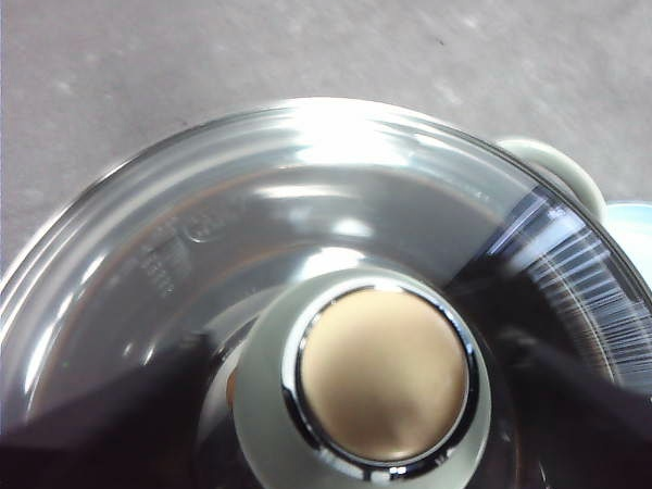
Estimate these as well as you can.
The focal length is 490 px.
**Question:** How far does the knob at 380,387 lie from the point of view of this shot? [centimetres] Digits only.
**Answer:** 11

